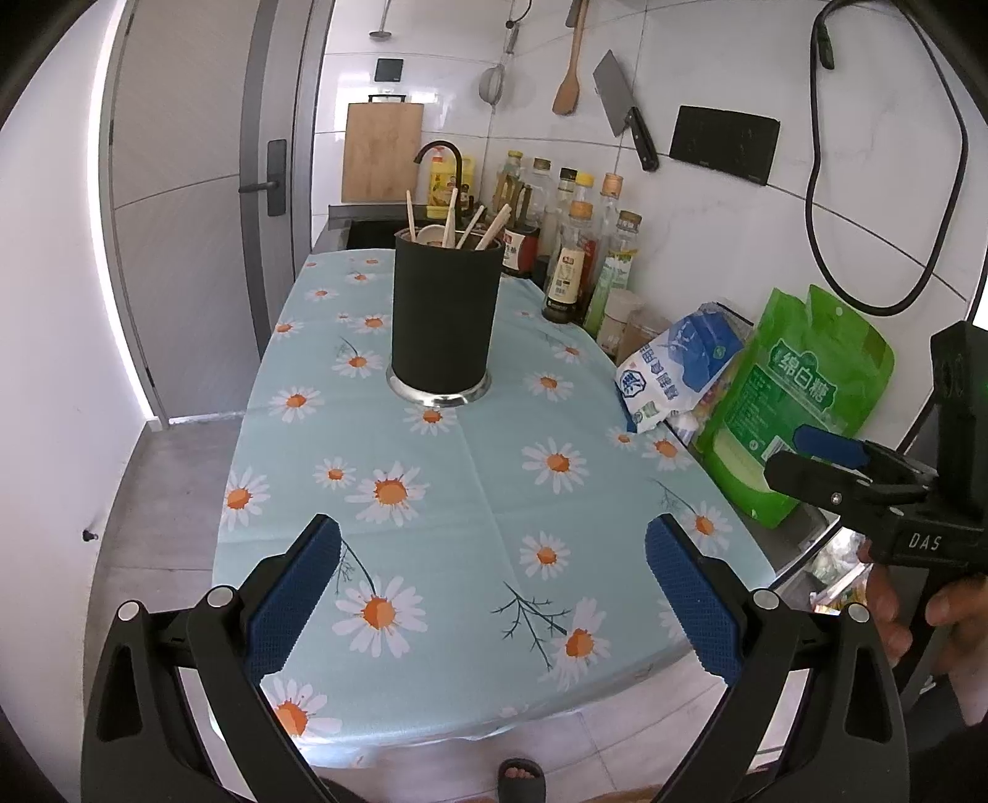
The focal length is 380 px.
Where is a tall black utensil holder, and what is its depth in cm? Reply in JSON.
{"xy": [443, 322], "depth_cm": 34.4}
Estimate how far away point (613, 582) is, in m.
0.261
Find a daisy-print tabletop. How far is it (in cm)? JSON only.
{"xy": [494, 495], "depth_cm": 31.5}
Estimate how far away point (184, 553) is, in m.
0.946
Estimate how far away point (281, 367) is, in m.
0.408
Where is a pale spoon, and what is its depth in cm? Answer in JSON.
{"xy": [431, 235], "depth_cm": 37.2}
